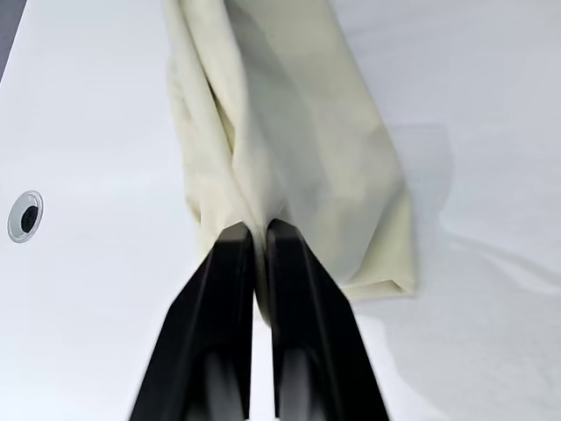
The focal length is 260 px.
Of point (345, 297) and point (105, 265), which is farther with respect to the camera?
point (105, 265)

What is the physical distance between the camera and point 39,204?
326 millimetres

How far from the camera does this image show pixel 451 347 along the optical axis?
0.15 m

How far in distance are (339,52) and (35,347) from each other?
39.9 centimetres

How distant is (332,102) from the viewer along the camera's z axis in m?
0.19

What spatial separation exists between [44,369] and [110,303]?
0.10 meters

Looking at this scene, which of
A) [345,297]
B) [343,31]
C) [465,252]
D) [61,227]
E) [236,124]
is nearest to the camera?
[345,297]

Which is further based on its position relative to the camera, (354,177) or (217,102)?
(354,177)

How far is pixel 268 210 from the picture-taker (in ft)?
0.28

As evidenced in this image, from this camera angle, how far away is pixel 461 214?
0.16 m

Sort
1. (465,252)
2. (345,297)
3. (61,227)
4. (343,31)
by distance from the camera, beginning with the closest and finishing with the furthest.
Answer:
(345,297) → (465,252) → (343,31) → (61,227)

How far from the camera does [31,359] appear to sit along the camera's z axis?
0.882 ft

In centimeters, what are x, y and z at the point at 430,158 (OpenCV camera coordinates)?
(9.9, -4.4, 17.5)

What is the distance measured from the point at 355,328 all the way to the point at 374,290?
0.11 m

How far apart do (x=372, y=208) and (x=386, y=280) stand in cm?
4.4

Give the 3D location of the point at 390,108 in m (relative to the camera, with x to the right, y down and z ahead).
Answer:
(0.080, -0.085, 0.194)

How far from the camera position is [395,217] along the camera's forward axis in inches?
6.31

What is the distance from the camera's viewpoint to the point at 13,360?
0.28 metres

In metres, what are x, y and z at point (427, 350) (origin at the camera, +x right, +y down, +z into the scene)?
(0.084, 0.072, 0.152)

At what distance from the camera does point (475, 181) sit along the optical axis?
16.3cm

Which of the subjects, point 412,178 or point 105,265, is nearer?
point 412,178

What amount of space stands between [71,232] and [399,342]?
0.33 m

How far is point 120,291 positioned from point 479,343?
27.5cm
